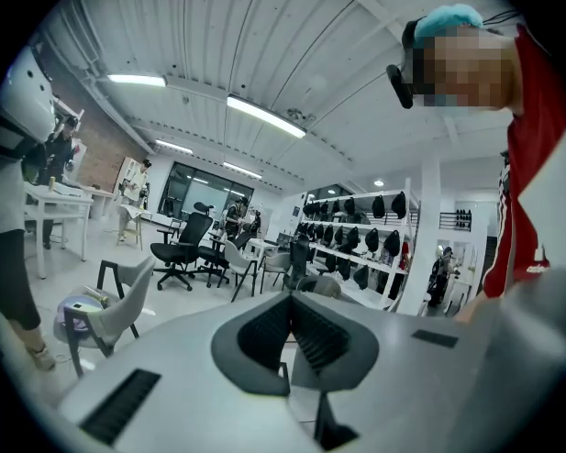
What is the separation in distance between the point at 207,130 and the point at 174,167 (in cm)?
270.8

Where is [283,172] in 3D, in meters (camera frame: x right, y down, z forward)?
(-0.005, -1.648, 4.061)

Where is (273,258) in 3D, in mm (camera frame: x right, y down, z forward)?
(-149, 512, 2196)

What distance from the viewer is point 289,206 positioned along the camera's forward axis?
5.287m

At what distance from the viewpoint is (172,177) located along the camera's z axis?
4.237 m

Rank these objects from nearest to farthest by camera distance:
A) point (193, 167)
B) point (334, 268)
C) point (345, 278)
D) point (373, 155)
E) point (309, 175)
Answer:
1. point (345, 278)
2. point (334, 268)
3. point (373, 155)
4. point (309, 175)
5. point (193, 167)

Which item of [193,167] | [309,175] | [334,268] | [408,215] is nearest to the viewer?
[408,215]

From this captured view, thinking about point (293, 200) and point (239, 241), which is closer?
point (239, 241)

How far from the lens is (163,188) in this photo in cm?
413.6

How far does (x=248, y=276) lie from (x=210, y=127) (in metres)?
3.455

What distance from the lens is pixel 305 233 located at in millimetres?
2625

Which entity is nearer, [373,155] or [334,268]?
[334,268]

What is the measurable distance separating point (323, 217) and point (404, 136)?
193.5 centimetres

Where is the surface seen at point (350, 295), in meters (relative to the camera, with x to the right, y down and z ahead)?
(0.757, 0.784, 1.364)

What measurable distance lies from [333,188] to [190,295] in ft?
20.093

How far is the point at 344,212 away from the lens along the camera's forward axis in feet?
7.016

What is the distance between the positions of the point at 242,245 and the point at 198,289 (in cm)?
91.5

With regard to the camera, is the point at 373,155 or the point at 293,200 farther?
the point at 293,200

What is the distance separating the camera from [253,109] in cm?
146.8

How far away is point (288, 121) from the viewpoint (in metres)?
1.600

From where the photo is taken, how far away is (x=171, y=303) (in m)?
1.176

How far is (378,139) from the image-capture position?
1711mm

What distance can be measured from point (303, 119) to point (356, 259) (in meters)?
2.224
